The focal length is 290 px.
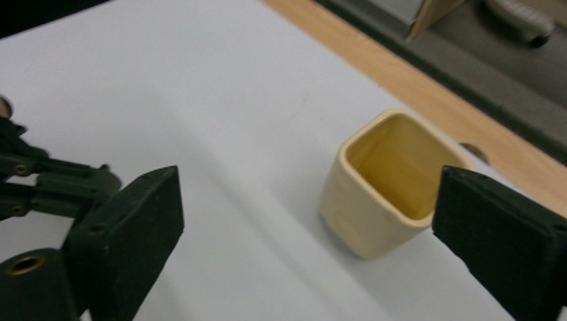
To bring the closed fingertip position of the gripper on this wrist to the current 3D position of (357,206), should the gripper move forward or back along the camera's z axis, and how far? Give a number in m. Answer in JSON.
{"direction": "forward", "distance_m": 0.102}

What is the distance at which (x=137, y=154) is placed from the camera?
0.324 meters

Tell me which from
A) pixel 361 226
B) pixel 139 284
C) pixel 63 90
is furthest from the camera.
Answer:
pixel 63 90

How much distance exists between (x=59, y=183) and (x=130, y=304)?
13.4 centimetres

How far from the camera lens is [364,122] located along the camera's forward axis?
364 mm

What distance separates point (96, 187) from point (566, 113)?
66.15 inches

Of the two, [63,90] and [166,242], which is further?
[63,90]

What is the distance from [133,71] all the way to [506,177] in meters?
0.493

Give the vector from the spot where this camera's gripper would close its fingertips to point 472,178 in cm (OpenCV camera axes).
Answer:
(4.5, -0.1, -3.0)

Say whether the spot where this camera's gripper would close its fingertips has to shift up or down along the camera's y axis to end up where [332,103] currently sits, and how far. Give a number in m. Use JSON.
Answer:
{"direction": "up", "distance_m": 0.080}

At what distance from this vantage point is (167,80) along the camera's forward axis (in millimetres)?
384

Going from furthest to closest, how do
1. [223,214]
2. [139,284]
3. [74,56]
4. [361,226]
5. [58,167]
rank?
[74,56]
[223,214]
[361,226]
[58,167]
[139,284]

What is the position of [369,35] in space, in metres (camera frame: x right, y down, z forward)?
(0.436, -0.626, 1.455)

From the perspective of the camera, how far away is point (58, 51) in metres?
0.400

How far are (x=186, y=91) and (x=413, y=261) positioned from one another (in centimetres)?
32.7

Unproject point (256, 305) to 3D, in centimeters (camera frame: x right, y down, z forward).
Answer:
(-2.3, 12.7, 25.3)

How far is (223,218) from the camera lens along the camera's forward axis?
0.292 metres

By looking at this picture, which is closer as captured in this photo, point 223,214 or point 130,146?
point 223,214

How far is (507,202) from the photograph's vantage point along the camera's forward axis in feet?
0.229

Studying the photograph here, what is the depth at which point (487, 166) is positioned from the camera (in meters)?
0.342

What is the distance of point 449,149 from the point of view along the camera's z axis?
0.715 ft

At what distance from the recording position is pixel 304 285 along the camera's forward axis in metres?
0.263

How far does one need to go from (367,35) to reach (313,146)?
132.4 centimetres

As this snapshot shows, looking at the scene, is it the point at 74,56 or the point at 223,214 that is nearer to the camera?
the point at 223,214

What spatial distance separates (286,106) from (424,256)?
22.8 cm

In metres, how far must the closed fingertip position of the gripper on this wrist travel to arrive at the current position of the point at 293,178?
0.207

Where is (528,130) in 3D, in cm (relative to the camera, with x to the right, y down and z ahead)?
(99.1, -11.9, 116.2)
